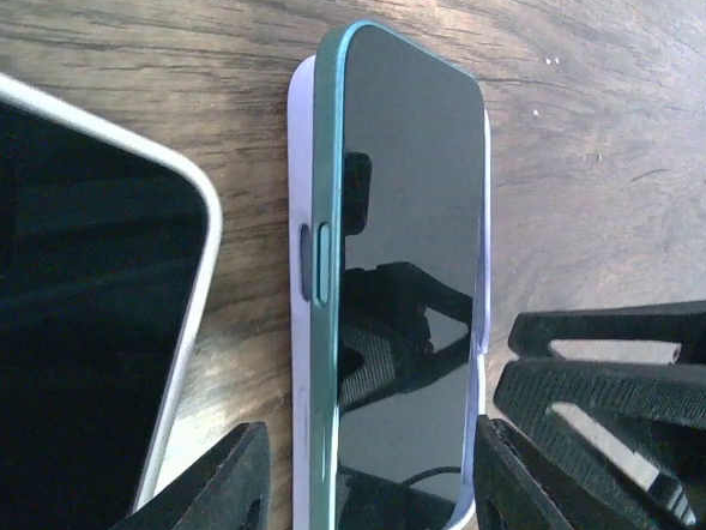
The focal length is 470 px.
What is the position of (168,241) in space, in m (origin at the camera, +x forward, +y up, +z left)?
(0.092, 0.004, 0.036)

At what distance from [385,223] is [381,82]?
0.032 meters

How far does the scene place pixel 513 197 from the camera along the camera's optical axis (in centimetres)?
19.3

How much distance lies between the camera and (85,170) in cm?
8.2

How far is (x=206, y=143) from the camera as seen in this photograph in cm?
10.7

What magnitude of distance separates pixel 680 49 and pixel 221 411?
37.8cm

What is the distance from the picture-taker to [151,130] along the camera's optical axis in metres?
0.099

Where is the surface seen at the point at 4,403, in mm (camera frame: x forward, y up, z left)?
(77, -22, 57)

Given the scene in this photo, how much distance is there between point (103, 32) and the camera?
9.2cm

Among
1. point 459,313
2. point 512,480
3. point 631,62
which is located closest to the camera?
point 512,480

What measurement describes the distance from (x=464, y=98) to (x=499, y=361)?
0.111 metres

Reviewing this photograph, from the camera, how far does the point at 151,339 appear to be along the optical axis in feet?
0.299

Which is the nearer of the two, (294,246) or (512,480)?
(512,480)

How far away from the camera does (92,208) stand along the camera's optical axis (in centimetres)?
8.3

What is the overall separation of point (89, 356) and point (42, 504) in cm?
2.6

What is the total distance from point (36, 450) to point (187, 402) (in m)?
0.033

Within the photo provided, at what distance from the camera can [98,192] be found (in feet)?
0.273

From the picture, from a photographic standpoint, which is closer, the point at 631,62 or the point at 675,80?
the point at 631,62

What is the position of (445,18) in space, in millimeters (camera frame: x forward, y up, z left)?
(156, 82, -31)

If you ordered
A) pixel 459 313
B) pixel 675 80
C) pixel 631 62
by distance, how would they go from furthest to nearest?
pixel 675 80, pixel 631 62, pixel 459 313

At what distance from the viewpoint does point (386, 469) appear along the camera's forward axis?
0.392 feet

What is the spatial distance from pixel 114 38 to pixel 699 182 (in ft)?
1.451
